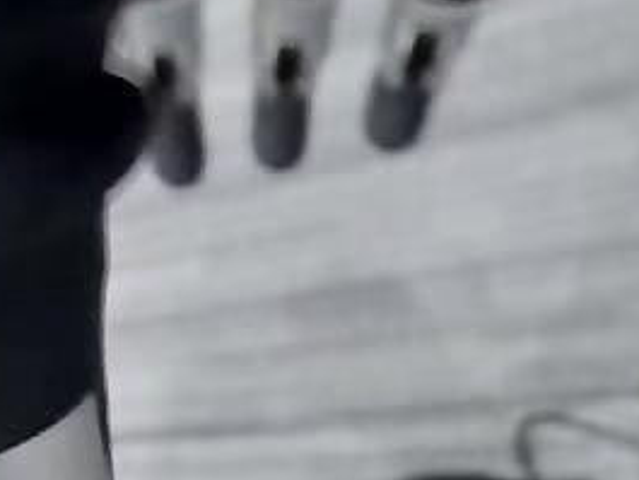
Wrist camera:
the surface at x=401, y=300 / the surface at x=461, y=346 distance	2.6 in
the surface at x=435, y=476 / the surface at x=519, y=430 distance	3.3 in
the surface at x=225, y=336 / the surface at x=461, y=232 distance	9.8 in
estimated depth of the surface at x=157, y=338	29.1 in
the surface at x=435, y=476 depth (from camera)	23.8 in
